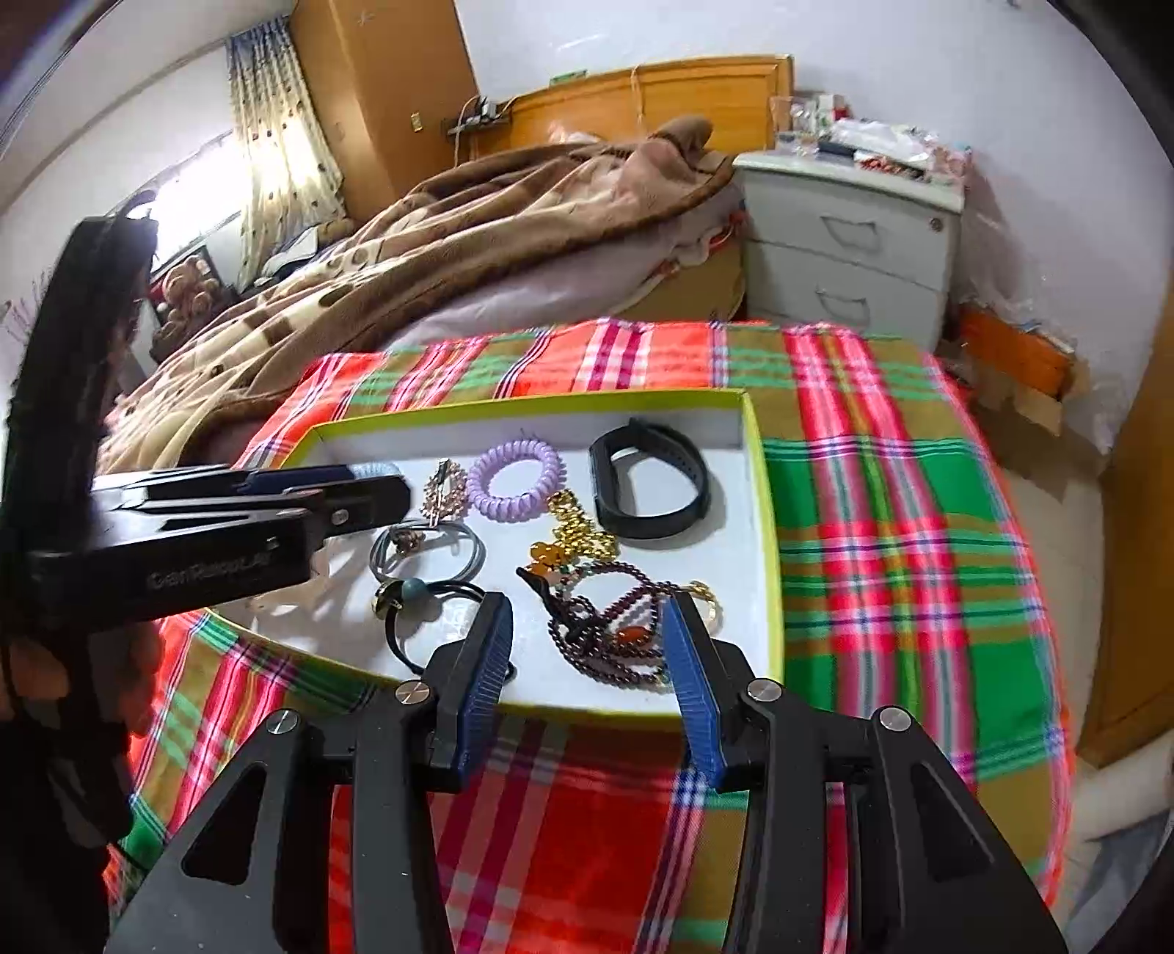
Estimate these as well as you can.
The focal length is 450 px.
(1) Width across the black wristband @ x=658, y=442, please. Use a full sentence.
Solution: The black wristband @ x=658, y=442 has a width of 5.1cm.
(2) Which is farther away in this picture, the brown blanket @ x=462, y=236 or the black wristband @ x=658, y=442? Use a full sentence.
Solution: As for the brown blanket and the black wristband @ x=658, y=442, the farther away is the brown blanket.
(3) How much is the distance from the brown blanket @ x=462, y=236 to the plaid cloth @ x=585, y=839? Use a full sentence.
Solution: distance from the brown blanket @ x=462, y=236 to the plaid cloth @ x=585, y=839 is roughly 66.5cm
